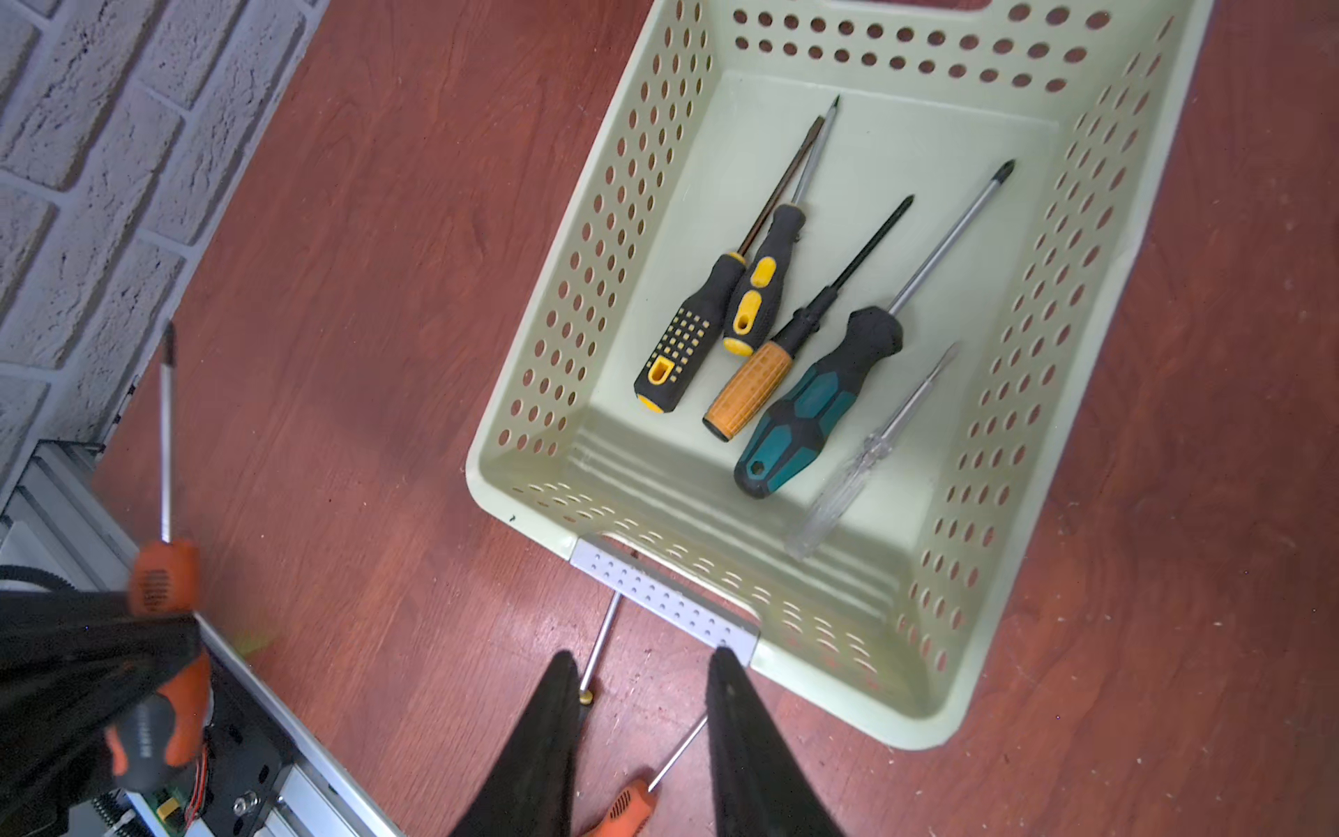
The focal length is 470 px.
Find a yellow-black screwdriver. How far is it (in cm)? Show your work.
Pixel: (694, 326)
Edges: (647, 406), (823, 117)
Size in pixels = sqrt((823 - 647)^2 + (406 - 117)^2) = 338 px
Physical size: about 18.5 cm
Depth = focal length * physical size / size in pixels = 470 * 18.5 / 338 = 25.7 cm
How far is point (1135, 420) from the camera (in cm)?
21.5
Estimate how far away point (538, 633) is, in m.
0.278
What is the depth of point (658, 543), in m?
0.232
